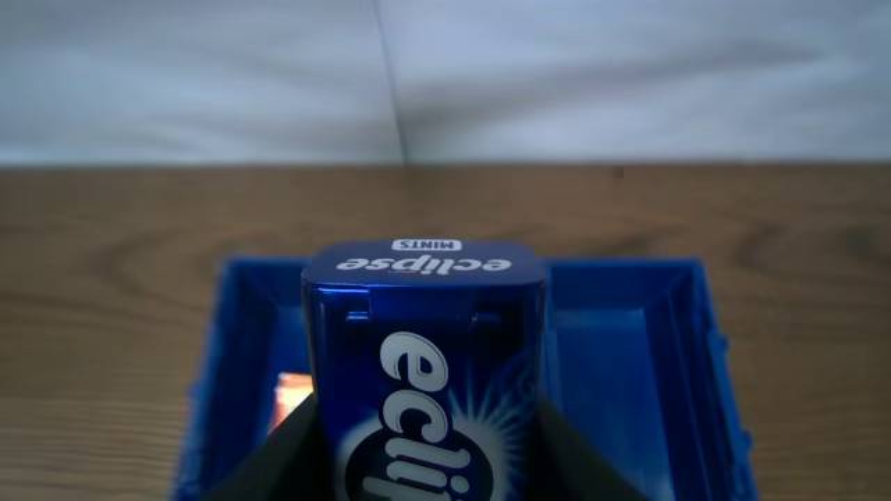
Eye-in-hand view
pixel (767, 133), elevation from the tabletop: 1.7 inches
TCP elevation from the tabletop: 9.5 inches
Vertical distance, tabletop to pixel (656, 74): 4.3 inches
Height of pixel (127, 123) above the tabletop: 2.3 inches
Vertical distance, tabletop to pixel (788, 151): 0.7 inches
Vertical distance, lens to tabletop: 13.5 inches
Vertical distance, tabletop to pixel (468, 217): 0.0 inches
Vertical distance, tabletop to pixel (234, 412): 2.1 inches
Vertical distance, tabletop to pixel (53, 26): 6.0 inches
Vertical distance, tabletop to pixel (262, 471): 10.9 inches
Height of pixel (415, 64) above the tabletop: 4.8 inches
